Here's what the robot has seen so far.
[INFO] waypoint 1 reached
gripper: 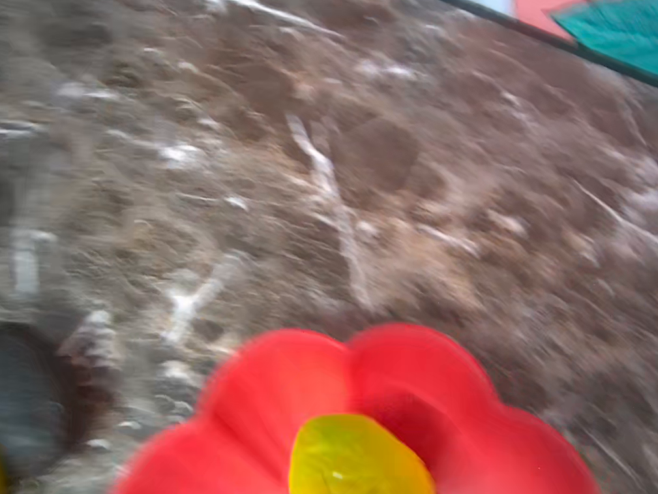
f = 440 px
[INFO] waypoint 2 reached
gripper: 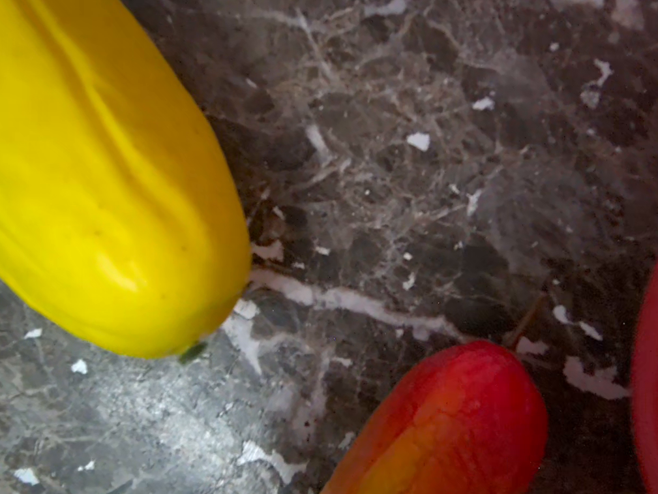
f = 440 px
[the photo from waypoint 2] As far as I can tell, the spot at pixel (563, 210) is 11.7 centimetres from the camera.
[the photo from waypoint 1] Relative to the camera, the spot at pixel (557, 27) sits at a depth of 36.6 centimetres.
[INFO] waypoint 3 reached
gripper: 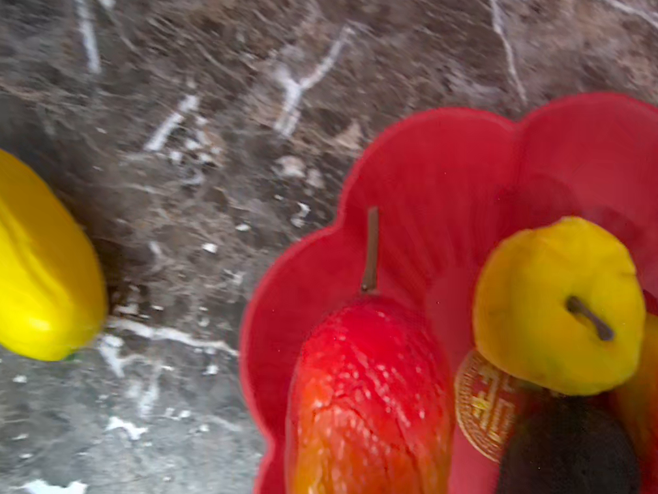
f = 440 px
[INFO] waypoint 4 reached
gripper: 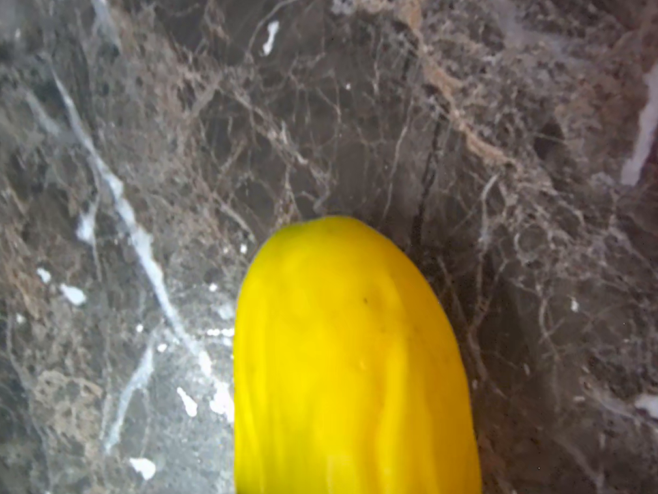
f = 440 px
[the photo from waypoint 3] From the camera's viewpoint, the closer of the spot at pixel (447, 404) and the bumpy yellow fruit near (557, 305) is the spot at pixel (447, 404).
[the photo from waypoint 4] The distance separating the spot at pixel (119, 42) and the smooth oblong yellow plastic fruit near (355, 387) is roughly 12.6 centimetres.
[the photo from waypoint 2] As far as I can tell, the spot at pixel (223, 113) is 12.9 centimetres from the camera.
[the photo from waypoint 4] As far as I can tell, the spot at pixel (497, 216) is 11.6 centimetres from the camera.
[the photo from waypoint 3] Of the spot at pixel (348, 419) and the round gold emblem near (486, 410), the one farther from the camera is the round gold emblem near (486, 410).
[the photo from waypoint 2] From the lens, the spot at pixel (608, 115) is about 11.8 centimetres away.
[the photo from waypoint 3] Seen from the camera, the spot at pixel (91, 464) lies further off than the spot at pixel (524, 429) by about 3.5 centimetres.
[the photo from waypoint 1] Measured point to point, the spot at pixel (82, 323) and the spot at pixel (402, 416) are 22.1 centimetres apart.
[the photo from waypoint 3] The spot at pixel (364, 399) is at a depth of 7.1 centimetres.
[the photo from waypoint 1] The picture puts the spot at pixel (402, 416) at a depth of 25.4 centimetres.
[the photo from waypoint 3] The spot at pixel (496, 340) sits 17.7 centimetres from the camera.
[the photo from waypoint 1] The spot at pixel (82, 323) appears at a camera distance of 30.9 centimetres.
